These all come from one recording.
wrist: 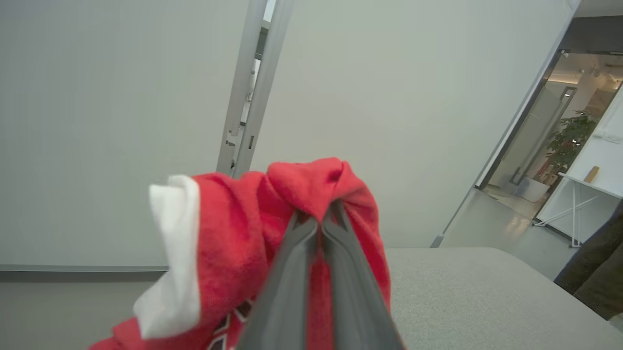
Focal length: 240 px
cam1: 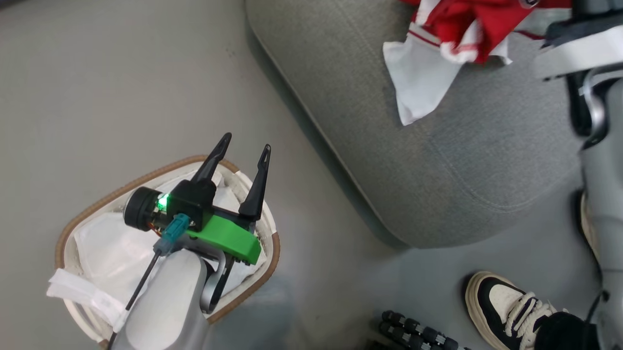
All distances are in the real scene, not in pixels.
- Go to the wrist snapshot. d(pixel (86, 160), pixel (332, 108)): 56.9cm.
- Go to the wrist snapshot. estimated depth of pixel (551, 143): 364.5cm.
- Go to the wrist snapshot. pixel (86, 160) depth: 48.7cm.
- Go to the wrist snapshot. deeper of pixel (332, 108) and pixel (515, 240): Pixel (515, 240).
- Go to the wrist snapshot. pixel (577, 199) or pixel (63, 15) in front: Pixel (63, 15).
